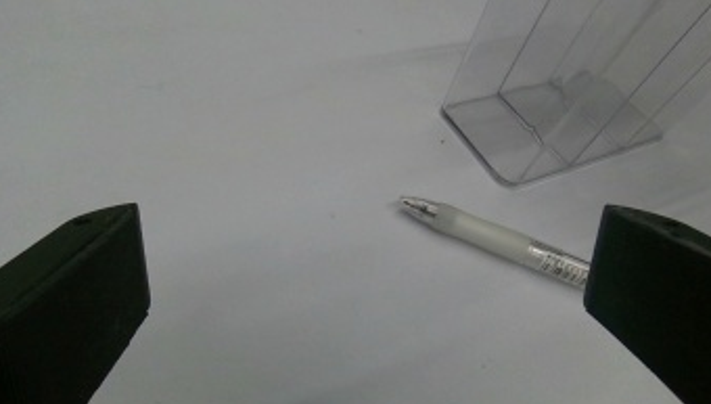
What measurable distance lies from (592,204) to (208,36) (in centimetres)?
21.6

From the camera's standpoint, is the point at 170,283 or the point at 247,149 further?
the point at 247,149

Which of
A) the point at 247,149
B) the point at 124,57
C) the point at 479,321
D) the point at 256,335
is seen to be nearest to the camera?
the point at 256,335

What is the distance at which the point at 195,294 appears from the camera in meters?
0.154

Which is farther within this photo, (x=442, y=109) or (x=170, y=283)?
(x=442, y=109)

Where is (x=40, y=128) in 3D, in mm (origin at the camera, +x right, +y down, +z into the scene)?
(-132, -31, 185)

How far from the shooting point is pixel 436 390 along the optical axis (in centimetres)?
15.1

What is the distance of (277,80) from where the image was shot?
0.234m

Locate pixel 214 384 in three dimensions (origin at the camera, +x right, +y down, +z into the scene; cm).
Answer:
(-4.4, 5.7, 13.8)

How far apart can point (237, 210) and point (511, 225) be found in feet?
0.391

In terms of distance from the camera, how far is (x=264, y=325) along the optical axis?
0.153m

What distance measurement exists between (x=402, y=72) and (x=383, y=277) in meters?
0.134

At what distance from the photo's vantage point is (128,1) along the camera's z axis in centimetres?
25.1

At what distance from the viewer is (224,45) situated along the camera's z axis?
0.798ft

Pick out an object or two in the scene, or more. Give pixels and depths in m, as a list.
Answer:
- pen [494, 243]: 0.189 m
- container [571, 80]: 0.175 m

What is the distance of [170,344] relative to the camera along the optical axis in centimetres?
14.2

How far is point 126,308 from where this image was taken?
0.273ft

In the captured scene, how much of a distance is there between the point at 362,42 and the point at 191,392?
0.210m
